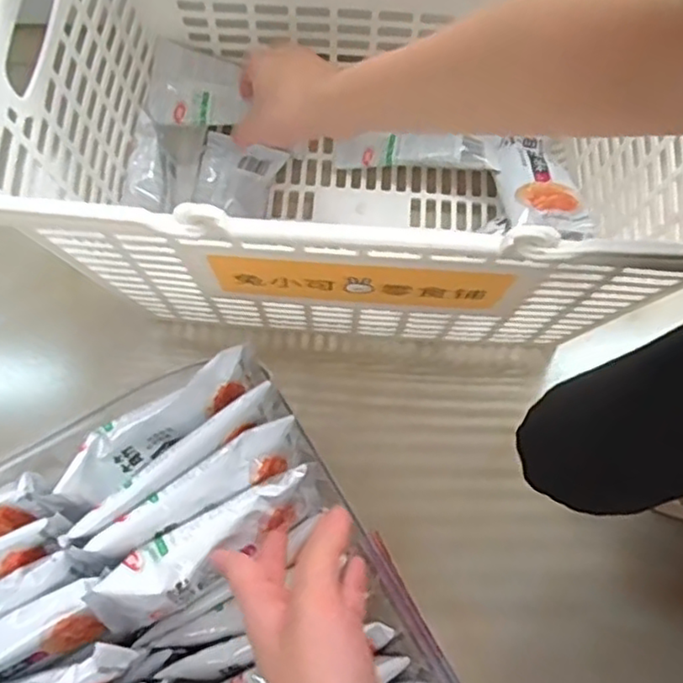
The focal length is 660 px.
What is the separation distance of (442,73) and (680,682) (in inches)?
17.18

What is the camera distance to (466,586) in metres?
0.487

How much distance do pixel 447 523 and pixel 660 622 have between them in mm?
164

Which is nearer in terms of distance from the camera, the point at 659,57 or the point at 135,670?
the point at 659,57

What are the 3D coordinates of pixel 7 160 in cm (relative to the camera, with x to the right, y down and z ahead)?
(-18.6, -10.1, 36.9)

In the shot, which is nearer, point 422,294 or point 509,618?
point 422,294

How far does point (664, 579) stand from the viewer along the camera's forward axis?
482 mm

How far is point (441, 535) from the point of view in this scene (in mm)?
499

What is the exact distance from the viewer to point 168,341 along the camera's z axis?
1.771 feet

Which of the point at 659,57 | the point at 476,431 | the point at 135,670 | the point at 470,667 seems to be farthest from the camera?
the point at 476,431

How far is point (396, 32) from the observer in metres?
0.545

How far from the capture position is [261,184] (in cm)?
55.0

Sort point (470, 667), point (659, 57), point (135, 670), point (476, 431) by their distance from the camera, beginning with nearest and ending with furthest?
point (659, 57)
point (135, 670)
point (470, 667)
point (476, 431)

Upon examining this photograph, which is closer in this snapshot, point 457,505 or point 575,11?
point 575,11

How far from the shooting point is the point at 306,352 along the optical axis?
54.5cm

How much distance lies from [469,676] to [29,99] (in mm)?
475

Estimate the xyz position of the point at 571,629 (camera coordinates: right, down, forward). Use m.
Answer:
(0.166, 0.208, 0.477)

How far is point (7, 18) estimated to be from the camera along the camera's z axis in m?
0.378

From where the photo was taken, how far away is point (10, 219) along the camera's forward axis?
12.41 inches

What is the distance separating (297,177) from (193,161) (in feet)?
0.314

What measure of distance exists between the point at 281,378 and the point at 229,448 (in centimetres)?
15.4

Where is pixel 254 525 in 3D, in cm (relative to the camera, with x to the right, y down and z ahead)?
(-4.9, 10.3, 37.1)

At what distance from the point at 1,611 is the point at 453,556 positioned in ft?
0.988
